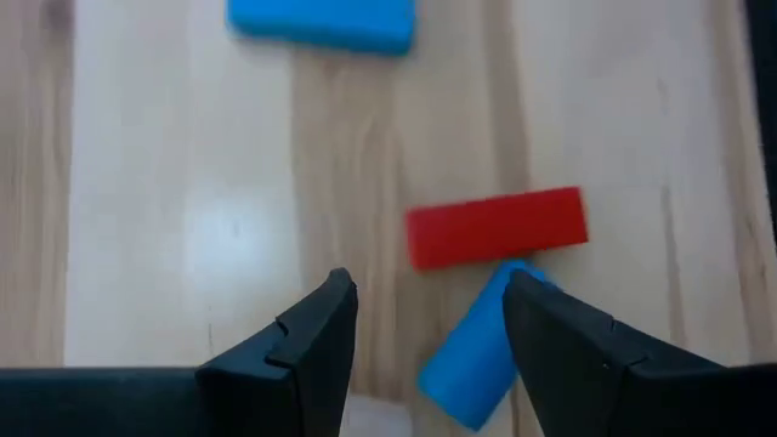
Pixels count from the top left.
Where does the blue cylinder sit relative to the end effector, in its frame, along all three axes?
right 0.7 inches; down 1.7 inches; forward 0.7 inches
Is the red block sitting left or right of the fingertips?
right
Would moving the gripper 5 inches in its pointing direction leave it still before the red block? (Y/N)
N
